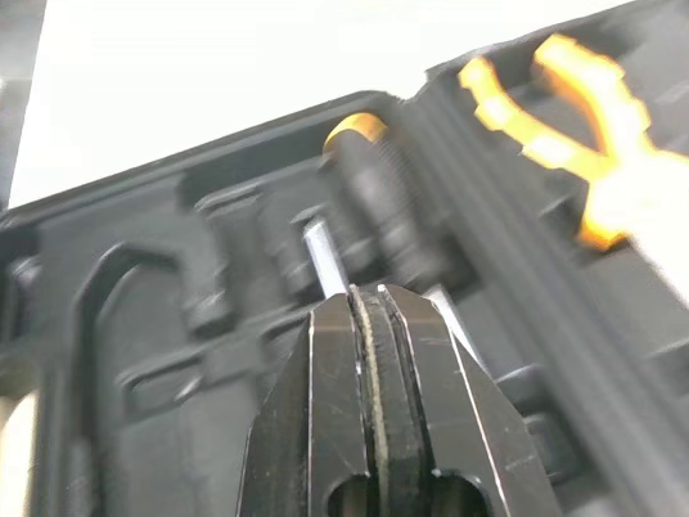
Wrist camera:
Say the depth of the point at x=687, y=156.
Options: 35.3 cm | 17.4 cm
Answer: 17.4 cm
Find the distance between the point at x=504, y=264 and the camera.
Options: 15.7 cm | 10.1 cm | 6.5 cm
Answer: 15.7 cm
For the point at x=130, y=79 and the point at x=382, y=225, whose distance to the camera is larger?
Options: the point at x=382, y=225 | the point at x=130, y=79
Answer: the point at x=130, y=79
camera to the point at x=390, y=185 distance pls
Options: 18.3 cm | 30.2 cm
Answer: 18.3 cm
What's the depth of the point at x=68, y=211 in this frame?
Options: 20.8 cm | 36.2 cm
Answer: 20.8 cm
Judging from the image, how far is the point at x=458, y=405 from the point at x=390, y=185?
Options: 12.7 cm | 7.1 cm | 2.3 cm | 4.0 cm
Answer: 12.7 cm
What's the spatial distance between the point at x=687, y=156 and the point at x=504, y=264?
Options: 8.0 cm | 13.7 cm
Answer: 8.0 cm
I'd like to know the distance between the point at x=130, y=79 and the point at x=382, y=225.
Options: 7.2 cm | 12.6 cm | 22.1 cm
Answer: 22.1 cm
